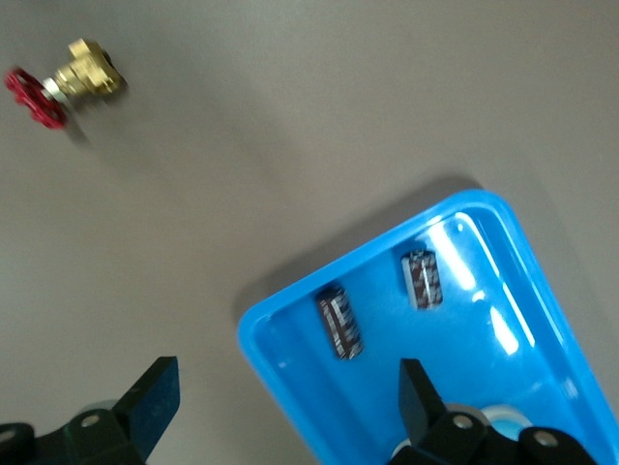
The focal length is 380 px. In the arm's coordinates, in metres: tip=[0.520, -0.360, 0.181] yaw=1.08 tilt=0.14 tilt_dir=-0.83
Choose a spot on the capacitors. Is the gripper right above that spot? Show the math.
Capacitors: pixel (339, 323)
Going straight down, the gripper lands at: (310, 259)
Offset right in the picture ≈ 0.027 m
Offset up in the picture ≈ -0.050 m
Picture right, in the arm's axes = (cos(yaw), sin(yaw)) = (cos(1.08), sin(1.08)) = (0.471, 0.882)
Picture up, in the arm's axes = (-sin(yaw), cos(yaw)) = (-0.882, 0.471)
Move = offset right * picture right + offset up * picture up = 0.027 * (0.471, 0.882) + (-0.050) * (-0.882, 0.471) = (0.057, 0.000) m
Goal = tip + move = (0.520, -0.360) + (0.057, 0.000) = (0.577, -0.360) m
Length of the move = sqrt(0.057^2 + 0.000^2) = 0.057 m
Lined up (within 0.02 m)? 0.057 >= 0.02, so no
